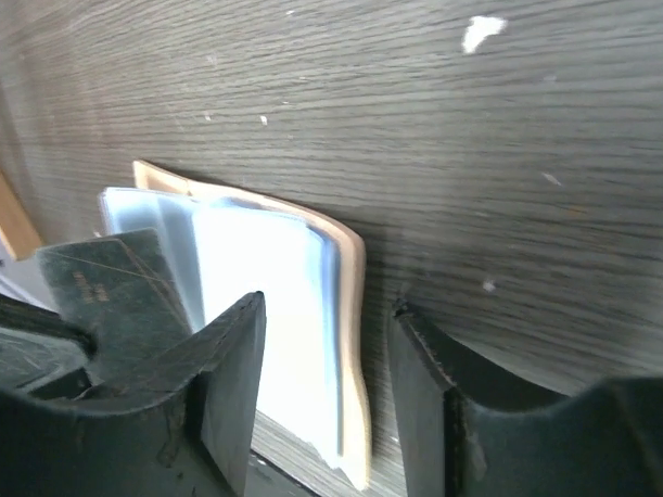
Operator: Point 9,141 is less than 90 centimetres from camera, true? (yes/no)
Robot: Yes.
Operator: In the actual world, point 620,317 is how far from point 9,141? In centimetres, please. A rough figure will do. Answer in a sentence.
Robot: Point 9,141 lies at a distance from point 620,317 of about 44 centimetres.
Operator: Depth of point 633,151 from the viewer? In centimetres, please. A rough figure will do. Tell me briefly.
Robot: The scene depth at point 633,151 is 9 centimetres.
